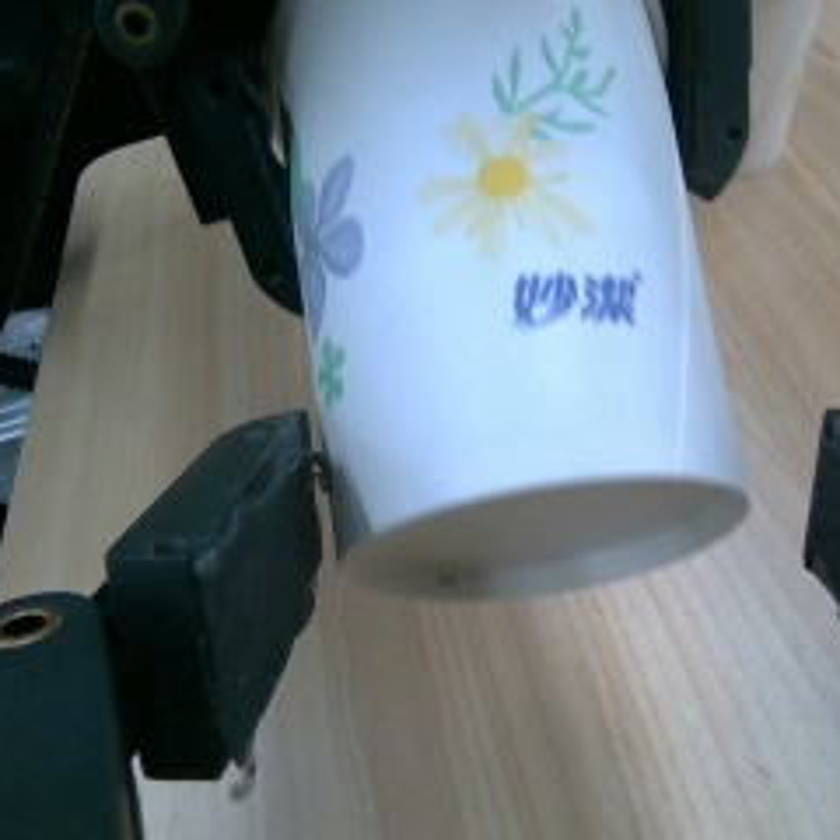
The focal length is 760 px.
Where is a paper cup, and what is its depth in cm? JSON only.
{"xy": [526, 418], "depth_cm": 8.6}
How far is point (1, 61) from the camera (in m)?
0.277
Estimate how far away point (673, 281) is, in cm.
9.6
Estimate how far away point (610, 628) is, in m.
0.208
